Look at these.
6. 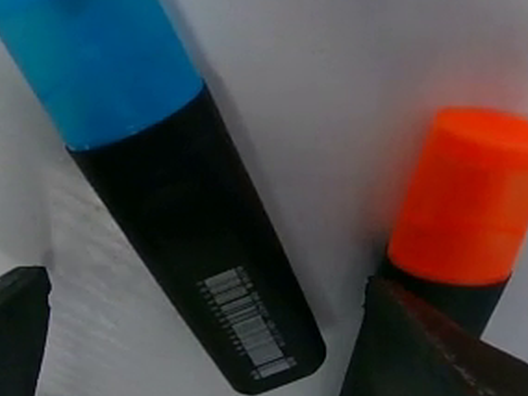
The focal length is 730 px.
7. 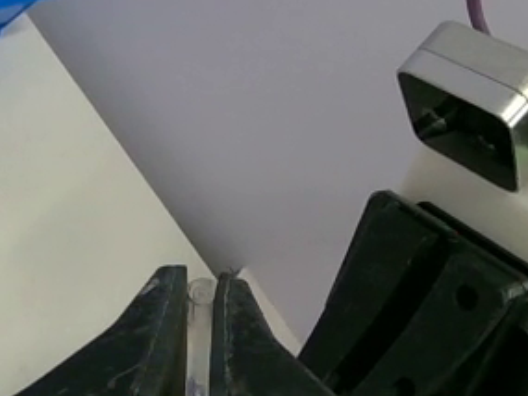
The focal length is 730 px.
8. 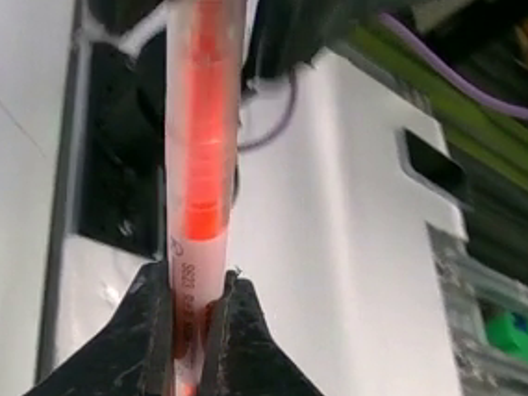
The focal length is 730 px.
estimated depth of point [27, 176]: 537 mm
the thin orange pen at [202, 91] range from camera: 103 mm
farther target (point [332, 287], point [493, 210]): point [493, 210]
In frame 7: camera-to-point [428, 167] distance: 244 mm
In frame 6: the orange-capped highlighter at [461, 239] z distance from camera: 143 mm
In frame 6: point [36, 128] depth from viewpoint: 137 mm
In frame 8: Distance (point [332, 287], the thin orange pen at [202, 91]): 651 mm
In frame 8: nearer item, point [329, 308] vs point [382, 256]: point [329, 308]
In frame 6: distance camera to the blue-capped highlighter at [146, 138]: 124 mm
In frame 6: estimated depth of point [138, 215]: 133 mm
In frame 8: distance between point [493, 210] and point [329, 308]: 2762 mm
